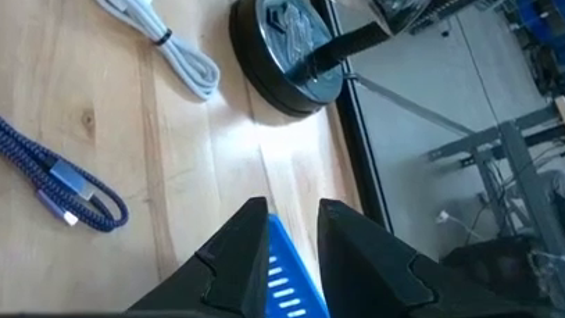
> What distance separates the point at (20, 185) from the camera? A rough figure will do.
21cm
> The point at (304, 290) — depth? A rough figure will do.
26cm
> Could you estimate how far the point at (431, 96) is from the camera? A rough figure will do.
334cm
> Camera-to-point at (197, 239) range? A rough figure will do.
28cm
> how far away is the point at (13, 31) from the camera in this shot
A rough figure will do.
23cm
> Hey, which is nearer the camera, the point at (539, 165) or the point at (117, 109)?
The point at (117, 109)
> How much distance lies between the point at (431, 96) and the point at (304, 290), point to point? A rough figure will do.
331cm
